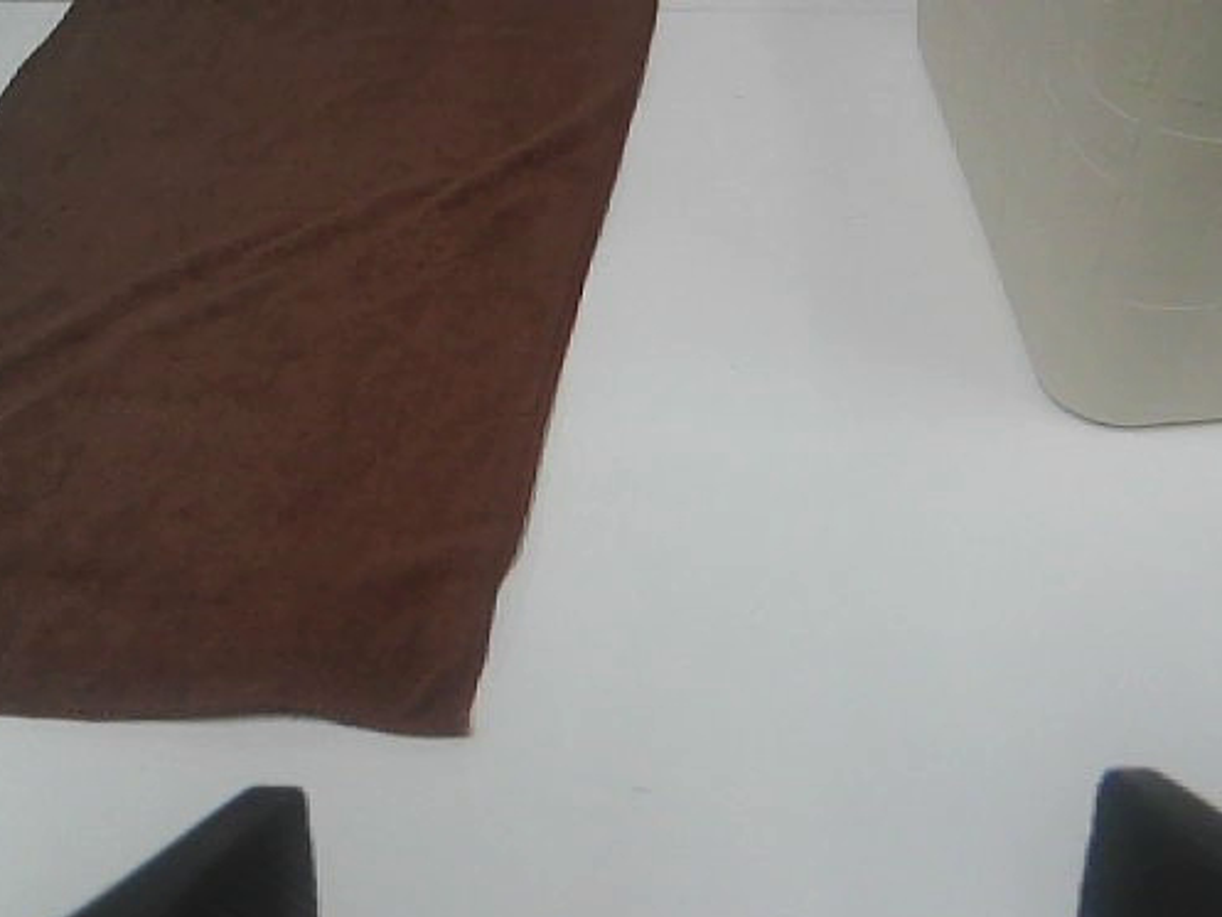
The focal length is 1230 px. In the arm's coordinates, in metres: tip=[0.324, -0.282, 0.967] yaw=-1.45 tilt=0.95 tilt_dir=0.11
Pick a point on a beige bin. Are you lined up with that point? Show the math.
Beige bin: pixel (1208, 197)
Where the gripper would land if it went straight down: below the picture
Gap right in the picture ≈ 0.160 m
Gap up in the picture ≈ 0.248 m
Picture right, in the arm's axes = (cos(yaw), sin(yaw)) = (cos(-1.45), sin(-1.45)) = (0.121, -0.993)
Picture up, in the arm's axes = (-sin(yaw), cos(yaw)) = (0.993, 0.121)
Move = gap right × picture right + gap up × picture up = 0.160 × (0.121, -0.993) + 0.248 × (0.993, 0.121) = (0.266, -0.129) m
Goal = tip + move = (0.324, -0.282) + (0.266, -0.129) = (0.590, -0.411) m
Length of the move = √(0.266² + (-0.129)²) = 0.296 m
Lined up (within 0.02 m)? 0.296 ≥ 0.02, so no
